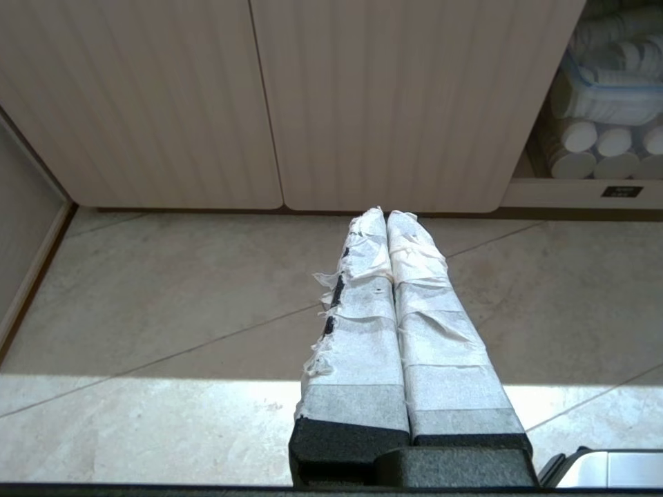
[request] How far is the spot at pixel (633, 109) from where the picture was taken (cm)? Format: JSON
[reply] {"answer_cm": 74.1}
[request] What's the depth of the spot at pixel (628, 264) in this frame (cm)? Format: JSON
[reply] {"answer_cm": 88.1}
[request] Along the viewing direction, how far away is the spot at pixel (467, 90) (cm)? Format: JSON
[reply] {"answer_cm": 67.2}
[request] What's the depth of the spot at pixel (111, 461) in this frame (cm)? Format: JSON
[reply] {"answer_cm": 69.6}
[request] Find the depth of the spot at pixel (145, 237). In cm, please. Format: JSON
[reply] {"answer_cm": 96.2}
[request] Can you tell how far the spot at pixel (226, 308) is from the camera (cm)? Format: JSON
[reply] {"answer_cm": 85.4}
[request] Estimate how far from the lens the spot at pixel (188, 124) is. In cm, please. Format: JSON
[reply] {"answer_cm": 75.0}
